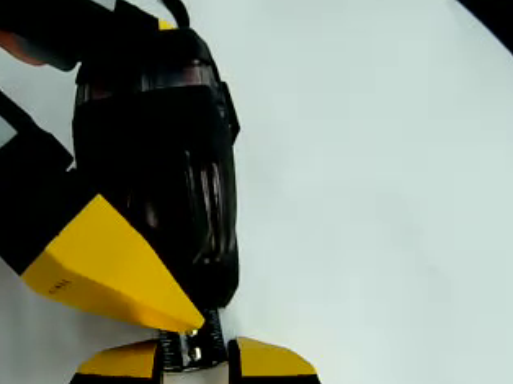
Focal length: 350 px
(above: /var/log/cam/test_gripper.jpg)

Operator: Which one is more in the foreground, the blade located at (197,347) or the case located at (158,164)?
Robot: The case.
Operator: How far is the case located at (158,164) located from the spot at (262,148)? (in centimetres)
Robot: 10.6cm.
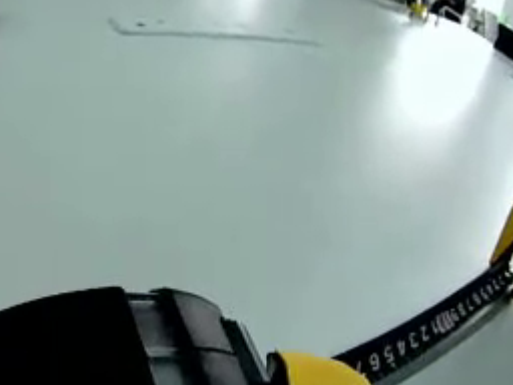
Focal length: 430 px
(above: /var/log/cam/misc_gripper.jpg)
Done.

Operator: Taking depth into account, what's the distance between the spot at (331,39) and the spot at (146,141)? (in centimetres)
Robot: 47.0cm.
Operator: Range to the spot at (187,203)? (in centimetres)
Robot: 24.2cm.
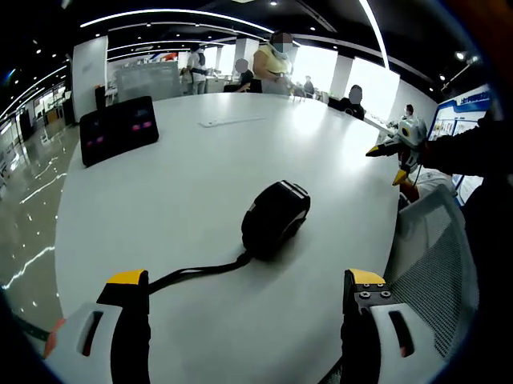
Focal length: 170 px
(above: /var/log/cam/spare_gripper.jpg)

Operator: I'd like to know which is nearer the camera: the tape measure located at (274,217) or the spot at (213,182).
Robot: The tape measure located at (274,217).
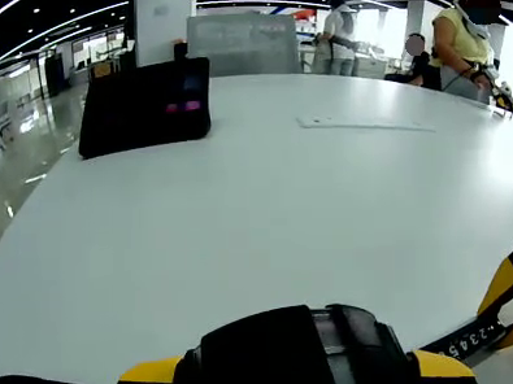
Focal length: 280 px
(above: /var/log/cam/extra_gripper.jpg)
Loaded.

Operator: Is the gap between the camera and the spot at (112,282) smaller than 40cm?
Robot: Yes.
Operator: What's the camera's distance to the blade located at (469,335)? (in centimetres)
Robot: 11.8cm.
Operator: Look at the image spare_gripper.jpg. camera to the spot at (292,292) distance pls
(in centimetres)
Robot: 17.4cm.
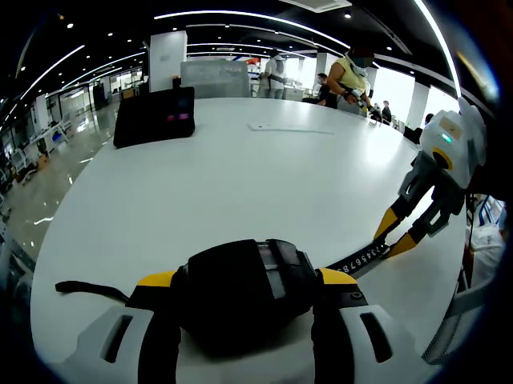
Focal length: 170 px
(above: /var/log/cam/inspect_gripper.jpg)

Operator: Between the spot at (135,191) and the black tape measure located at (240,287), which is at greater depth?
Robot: The spot at (135,191).
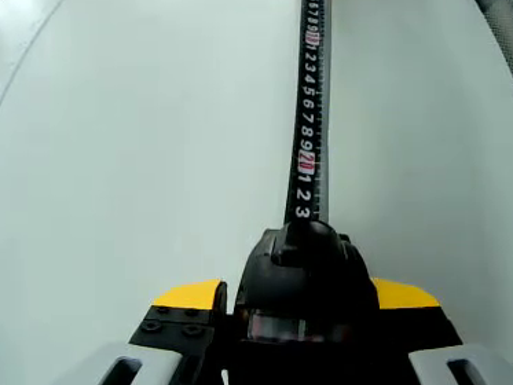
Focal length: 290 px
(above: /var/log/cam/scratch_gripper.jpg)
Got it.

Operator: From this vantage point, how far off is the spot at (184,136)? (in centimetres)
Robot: 20.7cm.
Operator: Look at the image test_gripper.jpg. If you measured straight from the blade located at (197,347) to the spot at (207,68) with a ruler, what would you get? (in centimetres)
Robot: 10.2cm.
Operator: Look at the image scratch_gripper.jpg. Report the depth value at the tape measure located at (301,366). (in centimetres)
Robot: 7.8cm.
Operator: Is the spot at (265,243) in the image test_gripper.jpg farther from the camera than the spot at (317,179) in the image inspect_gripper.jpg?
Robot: No.
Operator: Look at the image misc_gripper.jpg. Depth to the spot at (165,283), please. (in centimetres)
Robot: 19.2cm.
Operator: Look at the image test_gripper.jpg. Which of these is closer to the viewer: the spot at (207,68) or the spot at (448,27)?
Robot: The spot at (207,68).
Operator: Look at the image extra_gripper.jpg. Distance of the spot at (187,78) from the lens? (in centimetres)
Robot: 42.2cm.
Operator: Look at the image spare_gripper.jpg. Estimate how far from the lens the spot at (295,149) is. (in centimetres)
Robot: 46.4cm.
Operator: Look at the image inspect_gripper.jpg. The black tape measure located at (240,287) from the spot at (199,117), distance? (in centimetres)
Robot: 58.3cm.
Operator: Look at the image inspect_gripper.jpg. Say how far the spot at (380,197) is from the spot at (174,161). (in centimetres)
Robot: 40.3cm.
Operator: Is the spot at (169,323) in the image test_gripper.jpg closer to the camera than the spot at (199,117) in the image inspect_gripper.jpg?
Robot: Yes.
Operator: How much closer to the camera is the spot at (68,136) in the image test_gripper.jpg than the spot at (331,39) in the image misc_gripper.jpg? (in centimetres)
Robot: 45.1cm.
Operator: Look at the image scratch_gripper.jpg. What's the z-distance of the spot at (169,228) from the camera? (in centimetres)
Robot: 19.0cm.
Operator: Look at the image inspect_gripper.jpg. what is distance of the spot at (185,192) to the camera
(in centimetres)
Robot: 22.9cm.
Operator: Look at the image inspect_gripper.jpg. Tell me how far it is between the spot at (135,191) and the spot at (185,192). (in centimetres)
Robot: 8.7cm.
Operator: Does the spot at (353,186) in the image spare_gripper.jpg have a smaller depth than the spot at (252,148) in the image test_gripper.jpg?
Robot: No.
